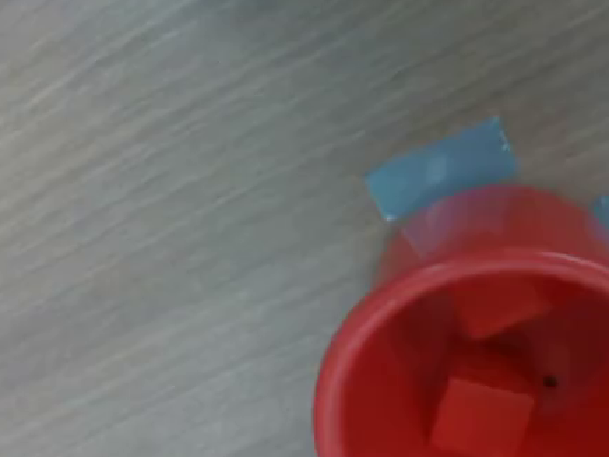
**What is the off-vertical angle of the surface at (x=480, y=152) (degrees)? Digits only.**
89

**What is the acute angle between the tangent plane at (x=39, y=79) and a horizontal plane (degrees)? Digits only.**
0

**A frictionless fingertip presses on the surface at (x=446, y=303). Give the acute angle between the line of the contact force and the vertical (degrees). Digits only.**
6

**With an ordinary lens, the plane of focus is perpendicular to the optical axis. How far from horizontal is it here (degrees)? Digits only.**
23

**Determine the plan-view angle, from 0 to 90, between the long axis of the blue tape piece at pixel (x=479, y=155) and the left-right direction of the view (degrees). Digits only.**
26

